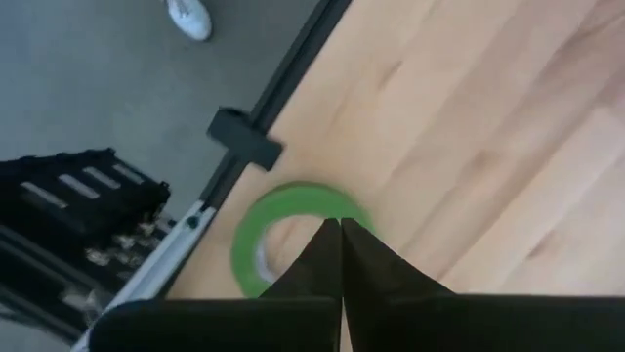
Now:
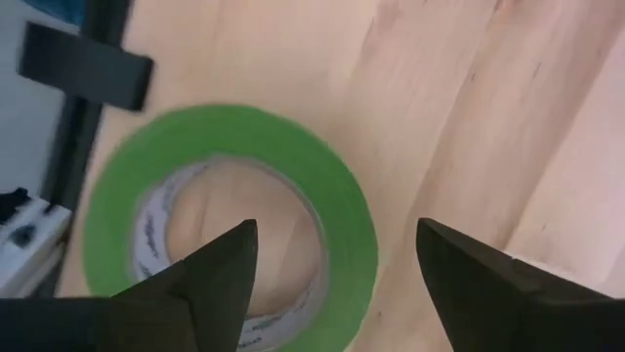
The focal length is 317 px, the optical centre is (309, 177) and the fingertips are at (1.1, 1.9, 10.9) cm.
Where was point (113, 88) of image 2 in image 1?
[259, 156]
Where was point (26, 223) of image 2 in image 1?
[193, 215]
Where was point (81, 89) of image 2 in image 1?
[238, 151]
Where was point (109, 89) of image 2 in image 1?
[257, 156]
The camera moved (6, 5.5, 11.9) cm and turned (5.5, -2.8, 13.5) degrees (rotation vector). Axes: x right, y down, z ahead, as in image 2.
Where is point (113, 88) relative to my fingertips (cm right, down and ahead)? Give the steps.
In image 1: (259, 156)
Lens distortion: small
Without the rotation = (259, 156) rotated by (-5.5, 2.8, -13.5) degrees = (275, 197)
Disparity in x = 275 - 113 = 162 px
Pixels from centre = 275 - 309 = -34 px
Depth = (focal length * move right - pixels from centre * move ahead) / disparity = (317 * 6 - (-34) * 11.9) / 162 = (1902 - (-404.6)) / 162 = 2306.6 / 162 = 14.2 cm
Right of the camera = (x - centre x) * depth / focal length = (113 - 309) * 14.2 / 317 = -8.8 cm
Down from the camera = (y - centre y) * depth / focal length = (88 - 177) * 14.2 / 317 = -4.0 cm
Offset = (right, down, depth) - fingertips = (-8.8, -4.0, 14.2) - (1.1, 1.9, 10.9) = (-9.9, -5.9, 3.3) cm
Between the fingers? no
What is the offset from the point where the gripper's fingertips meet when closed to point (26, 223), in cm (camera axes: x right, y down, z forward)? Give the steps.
In image 1: (193, 215)
Lens distortion: small
Without the rotation = (193, 215) rotated by (-5.5, 2.8, -13.5) degrees = (224, 270)
Disparity in x = 224 - 26 = 198 px
Pixels from centre = 224 - 309 = -85 px
Depth = (focal length * move right - pixels from centre * move ahead) / disparity = (317 * 6 - (-85) * 11.9) / 198 = (1902 - (-1011.5)) / 198 = 2913.5 / 198 = 14.7 cm
Right of the camera: about -13.3 cm
Down from the camera: about 2.1 cm
Offset = (right, down, depth) - fingertips = (-13.3, 2.1, 14.7) - (1.1, 1.9, 10.9) = (-14.4, 0.2, 3.8) cm
Between the fingers? no
